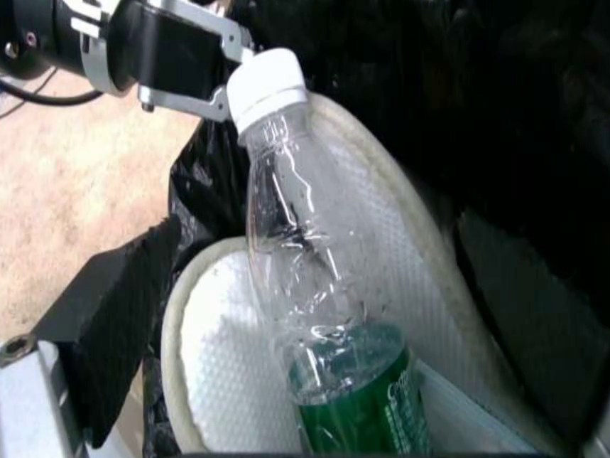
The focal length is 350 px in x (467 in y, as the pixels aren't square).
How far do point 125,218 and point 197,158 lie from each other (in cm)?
70.3

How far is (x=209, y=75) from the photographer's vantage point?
0.166 metres

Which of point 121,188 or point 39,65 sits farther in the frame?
point 121,188

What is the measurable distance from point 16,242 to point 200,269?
3.077ft

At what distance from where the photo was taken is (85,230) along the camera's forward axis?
2.659 ft

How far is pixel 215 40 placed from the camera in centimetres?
16.1

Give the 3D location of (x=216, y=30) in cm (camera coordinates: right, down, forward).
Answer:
(-4.1, -7.0, 16.1)

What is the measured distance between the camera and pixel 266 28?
16.7cm

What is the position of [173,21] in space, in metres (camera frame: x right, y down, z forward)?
(-0.057, -0.068, 0.149)

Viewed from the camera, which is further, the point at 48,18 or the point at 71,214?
the point at 71,214

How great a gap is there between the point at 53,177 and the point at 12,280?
0.960 feet

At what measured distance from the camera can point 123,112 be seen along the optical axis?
1092 mm

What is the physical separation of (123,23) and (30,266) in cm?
84.4

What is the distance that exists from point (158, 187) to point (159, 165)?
0.074 meters

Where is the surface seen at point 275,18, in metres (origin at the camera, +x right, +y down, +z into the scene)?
(-0.014, -0.075, 0.163)

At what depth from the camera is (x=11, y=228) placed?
879 millimetres

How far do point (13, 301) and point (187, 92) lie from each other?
2.703ft

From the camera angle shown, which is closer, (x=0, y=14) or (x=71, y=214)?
(x=0, y=14)

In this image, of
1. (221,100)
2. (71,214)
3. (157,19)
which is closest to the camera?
(157,19)

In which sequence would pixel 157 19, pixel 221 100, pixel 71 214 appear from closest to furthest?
pixel 157 19 < pixel 221 100 < pixel 71 214

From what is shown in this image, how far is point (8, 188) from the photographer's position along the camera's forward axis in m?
0.992

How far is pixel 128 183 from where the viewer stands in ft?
2.880

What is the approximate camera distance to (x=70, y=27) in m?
0.157
